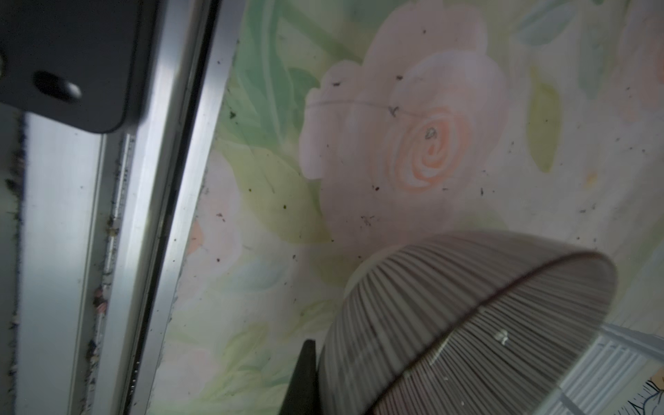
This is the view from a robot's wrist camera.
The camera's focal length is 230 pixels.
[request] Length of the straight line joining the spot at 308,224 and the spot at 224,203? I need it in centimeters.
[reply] About 4.1cm apart.
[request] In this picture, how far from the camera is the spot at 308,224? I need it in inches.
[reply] 4.7in from the camera.
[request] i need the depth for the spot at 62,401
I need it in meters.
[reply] Depth: 0.121m.
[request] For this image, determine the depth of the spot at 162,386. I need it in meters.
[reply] Roughly 0.132m.
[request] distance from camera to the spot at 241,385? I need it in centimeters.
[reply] The spot at 241,385 sits about 14.7cm away.
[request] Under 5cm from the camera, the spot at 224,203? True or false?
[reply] False
